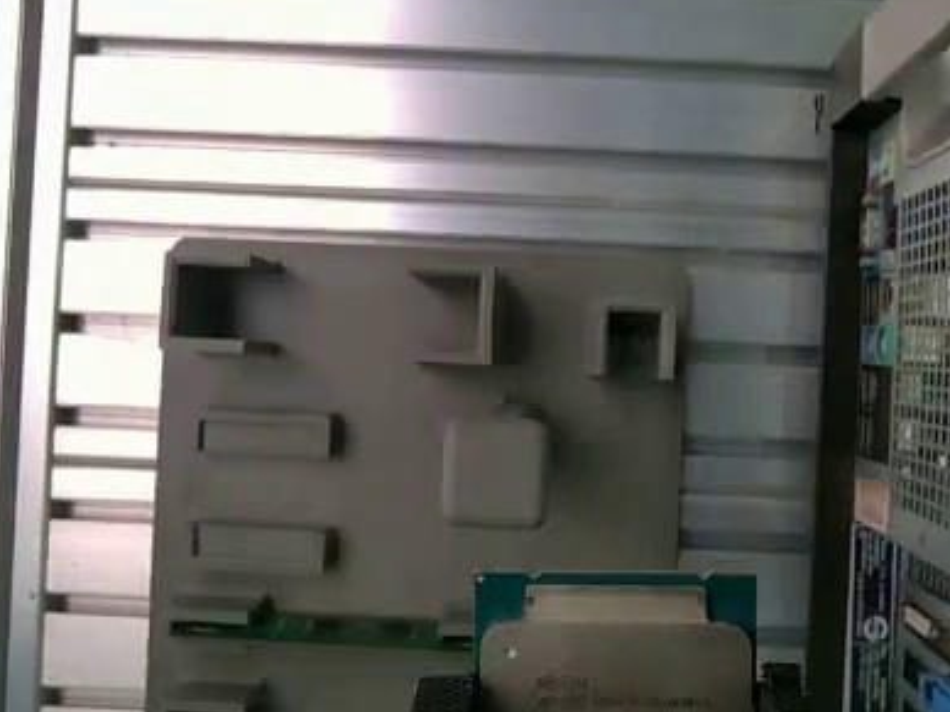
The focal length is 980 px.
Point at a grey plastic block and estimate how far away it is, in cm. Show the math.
Pixel: (395, 422)
Edges: (158, 483), (677, 504)
Size in pixels = √((677 - 158)² + (504 - 483)²) = 519 px
Physical size ≈ 21.6 cm
Distance from the camera = focal length · physical size / size in pixels = 980 · 21.6 / 519 = 40.8 cm
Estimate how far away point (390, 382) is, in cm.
40.5
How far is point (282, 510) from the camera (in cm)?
40.3
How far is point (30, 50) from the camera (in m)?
0.417
